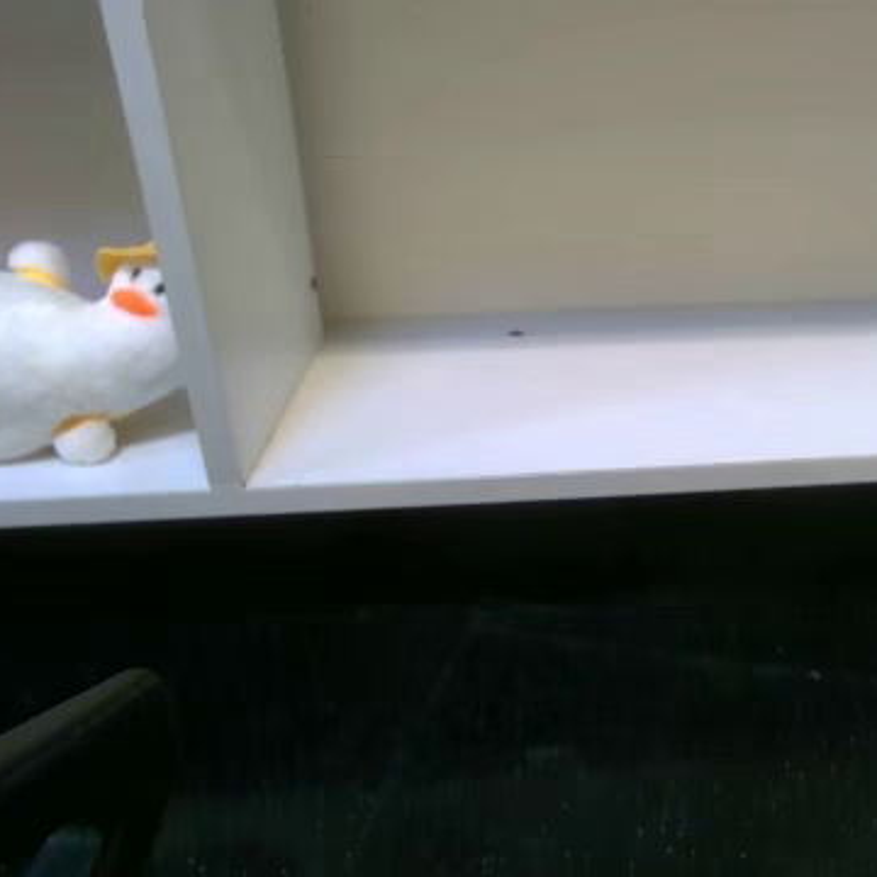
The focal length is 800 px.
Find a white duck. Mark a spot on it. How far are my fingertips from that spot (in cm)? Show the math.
Where the fingertips would meet: pixel (556, 691), depth ≈ 9.9 cm
White duck: pixel (25, 361), depth ≈ 30.1 cm
Ahead = object depth − fingertip depth = 30.1 − 9.9 = 20.2 cm
Right of the fingertips ≈ -20.1 cm
Down from the fingertips ≈ -6.3 cm
Straight-line distance = √(ahead² + right² + down²) = √(20.2² + (-20.1)² + (-6.3)²) = 29.2 cm
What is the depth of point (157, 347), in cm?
31.3
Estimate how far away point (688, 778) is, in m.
0.292
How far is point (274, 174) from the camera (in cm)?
37.4
